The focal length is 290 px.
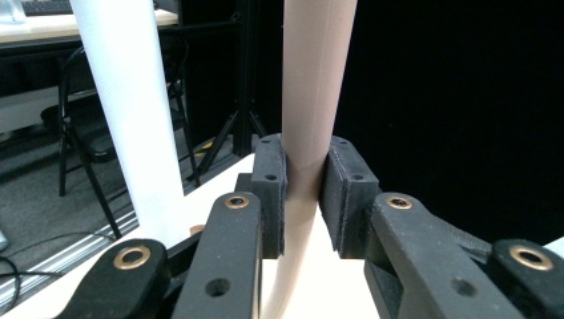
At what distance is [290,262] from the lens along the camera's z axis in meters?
0.135

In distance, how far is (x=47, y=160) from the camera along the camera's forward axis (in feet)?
5.015

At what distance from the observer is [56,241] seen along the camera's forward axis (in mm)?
1150

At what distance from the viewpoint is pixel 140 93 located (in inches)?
3.36

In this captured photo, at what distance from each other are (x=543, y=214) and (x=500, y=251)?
128.1 cm

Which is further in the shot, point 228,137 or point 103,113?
point 228,137

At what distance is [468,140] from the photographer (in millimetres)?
1026

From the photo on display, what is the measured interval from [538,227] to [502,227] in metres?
0.103

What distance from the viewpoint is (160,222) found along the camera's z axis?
0.107 meters

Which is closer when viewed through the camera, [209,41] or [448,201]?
[448,201]

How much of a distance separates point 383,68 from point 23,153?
187.2 cm

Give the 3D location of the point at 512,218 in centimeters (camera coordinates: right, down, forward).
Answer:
(85.1, 21.7, 105.4)

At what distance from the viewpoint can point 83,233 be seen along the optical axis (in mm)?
1193

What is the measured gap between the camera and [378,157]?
1.281 meters

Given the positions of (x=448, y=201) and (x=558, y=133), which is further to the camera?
(x=448, y=201)

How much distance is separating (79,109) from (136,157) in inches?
49.67

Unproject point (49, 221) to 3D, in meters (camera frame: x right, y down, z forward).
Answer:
(-0.988, 0.263, 1.221)
